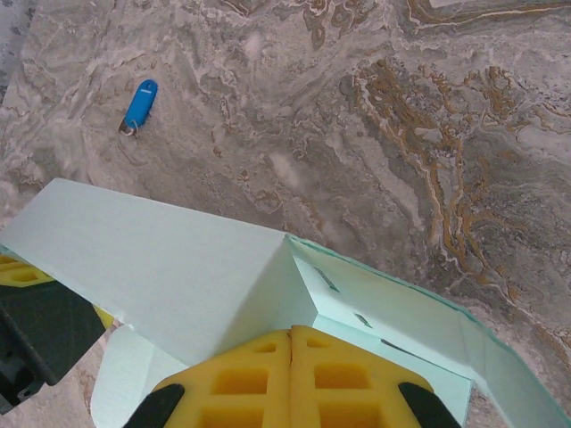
Depth of the blue key fob at pixel (141, 104) from the viewer in centimeters?
32.0
depth from camera for the paper box at pixel (178, 267)
Use centimeters.
9.8
Is the camera closer to the spot at (334, 147) than to the spot at (81, 31)?
yes
what depth is the spot at (492, 78) at
Use centimeters.
19.8
Does the camera see the spot at (492, 242) at a greater distance than the spot at (155, 215)?
yes
Where along the depth axis is the spot at (521, 132), counting from the camera in centimeters?
18.7
Guess how far the spot at (8, 208) is from the lens. Use centimeters.
40.8
From the blue key fob at pixel (141, 104), how far is the spot at (81, 31) in centimeters?
16.2
